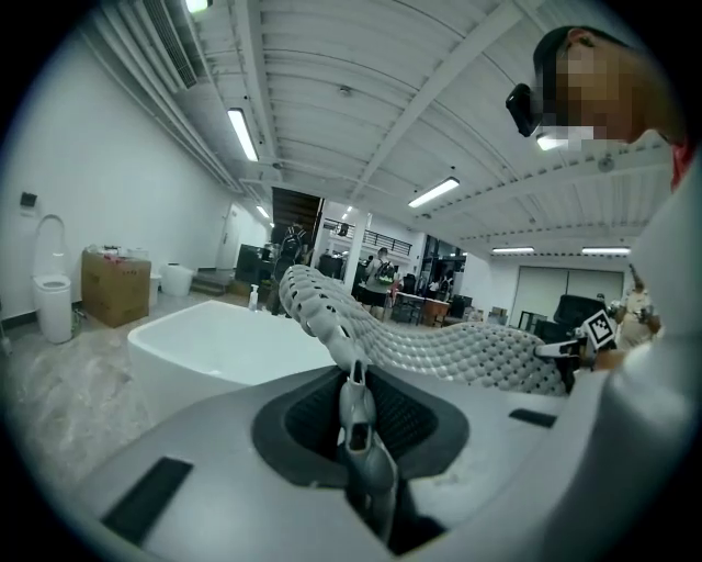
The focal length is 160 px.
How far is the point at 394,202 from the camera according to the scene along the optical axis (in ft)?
12.025

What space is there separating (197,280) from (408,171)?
439.2 cm

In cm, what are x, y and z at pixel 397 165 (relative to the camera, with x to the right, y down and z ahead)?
(75.6, -193.8, 237.9)

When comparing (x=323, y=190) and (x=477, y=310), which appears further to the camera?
(x=477, y=310)

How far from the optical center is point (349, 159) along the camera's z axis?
2496 mm

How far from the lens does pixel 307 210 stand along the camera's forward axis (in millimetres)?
4182

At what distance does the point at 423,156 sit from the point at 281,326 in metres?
2.815

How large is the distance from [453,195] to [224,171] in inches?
182.53

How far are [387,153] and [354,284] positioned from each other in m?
2.883

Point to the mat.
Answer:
(439, 346)

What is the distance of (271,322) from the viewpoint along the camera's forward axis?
3.162 feet

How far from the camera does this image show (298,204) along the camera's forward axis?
4.024 metres

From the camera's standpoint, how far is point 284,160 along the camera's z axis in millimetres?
2364

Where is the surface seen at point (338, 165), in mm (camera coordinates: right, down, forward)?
(-257, -2159, 2701)

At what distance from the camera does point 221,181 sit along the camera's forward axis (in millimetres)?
2959

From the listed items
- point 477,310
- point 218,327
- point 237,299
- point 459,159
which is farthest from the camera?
point 477,310

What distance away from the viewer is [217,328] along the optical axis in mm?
696

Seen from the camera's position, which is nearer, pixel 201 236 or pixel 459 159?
pixel 459 159
